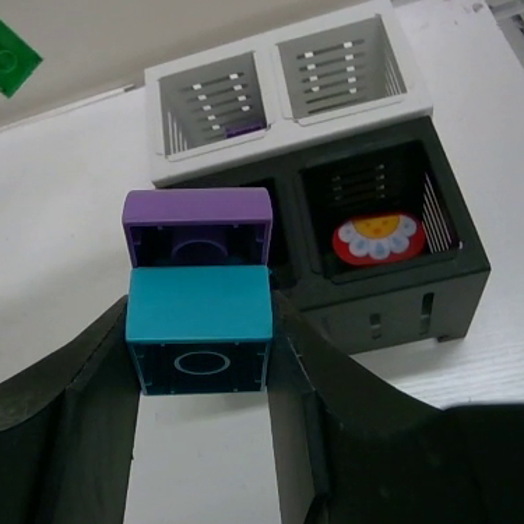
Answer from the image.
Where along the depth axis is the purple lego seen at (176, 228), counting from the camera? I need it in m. 0.130
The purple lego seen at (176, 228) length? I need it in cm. 3.3
